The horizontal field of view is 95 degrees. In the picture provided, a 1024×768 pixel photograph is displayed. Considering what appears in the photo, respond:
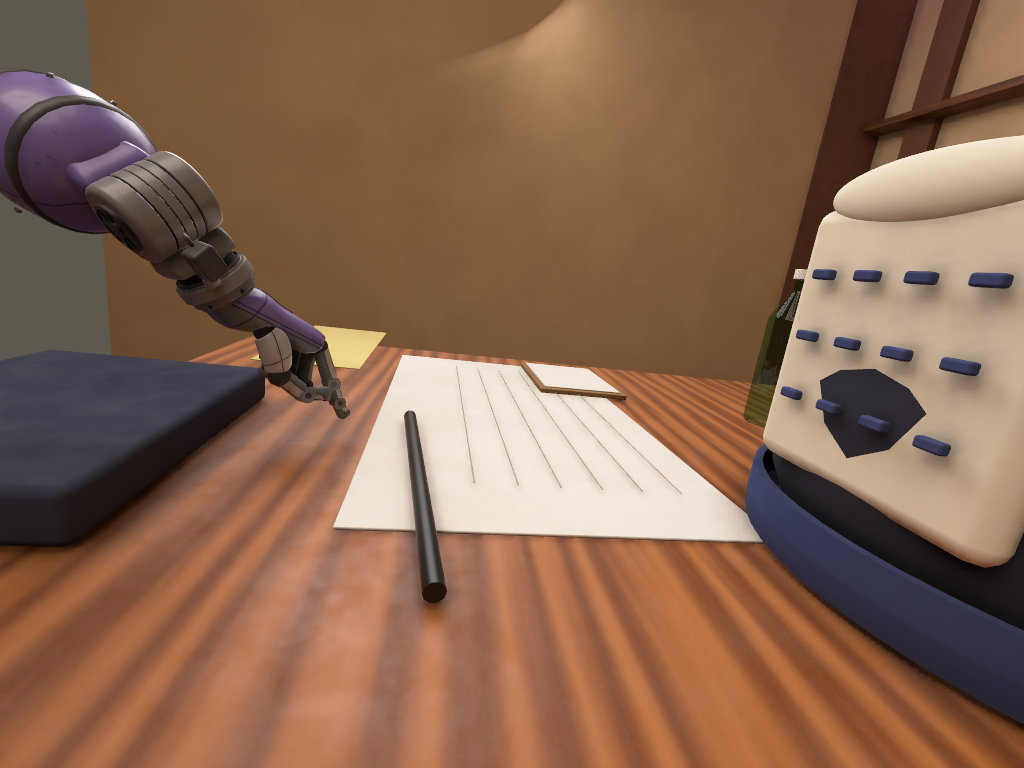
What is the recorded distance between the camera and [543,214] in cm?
197.5

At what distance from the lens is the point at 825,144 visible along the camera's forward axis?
2.066 m

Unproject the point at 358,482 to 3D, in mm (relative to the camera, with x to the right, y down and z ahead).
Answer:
(-145, 93, 445)

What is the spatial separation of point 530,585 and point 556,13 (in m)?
2.144

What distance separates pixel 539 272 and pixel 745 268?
3.177 feet

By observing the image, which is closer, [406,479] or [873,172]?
[873,172]

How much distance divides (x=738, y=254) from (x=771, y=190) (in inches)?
11.87

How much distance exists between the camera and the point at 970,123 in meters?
1.729

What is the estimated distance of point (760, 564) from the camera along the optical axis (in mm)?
401

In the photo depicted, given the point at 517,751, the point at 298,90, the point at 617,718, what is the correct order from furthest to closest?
the point at 298,90
the point at 617,718
the point at 517,751

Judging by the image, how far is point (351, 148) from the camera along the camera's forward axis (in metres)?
1.810

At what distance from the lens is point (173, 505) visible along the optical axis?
0.374 meters

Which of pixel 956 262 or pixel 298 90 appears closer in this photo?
pixel 956 262

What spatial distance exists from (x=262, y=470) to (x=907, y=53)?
2.878m

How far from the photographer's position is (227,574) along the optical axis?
1.006 feet

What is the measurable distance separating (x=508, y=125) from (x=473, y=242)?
1.546 ft

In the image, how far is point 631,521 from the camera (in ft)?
1.441

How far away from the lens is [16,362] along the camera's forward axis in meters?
0.526

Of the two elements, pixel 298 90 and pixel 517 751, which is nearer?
pixel 517 751

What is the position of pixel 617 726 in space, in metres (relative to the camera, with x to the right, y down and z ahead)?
(0.053, 0.173, 0.237)

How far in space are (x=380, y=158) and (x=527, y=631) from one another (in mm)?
1928

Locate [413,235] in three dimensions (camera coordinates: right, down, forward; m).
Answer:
(-0.403, -0.607, 1.921)

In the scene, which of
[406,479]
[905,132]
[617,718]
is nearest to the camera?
[617,718]
